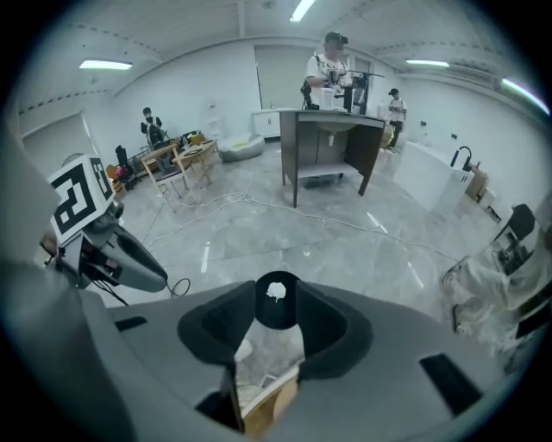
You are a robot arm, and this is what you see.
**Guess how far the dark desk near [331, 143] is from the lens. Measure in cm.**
94.2

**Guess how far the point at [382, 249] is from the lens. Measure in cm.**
74.7

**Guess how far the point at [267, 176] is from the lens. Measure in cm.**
157.6

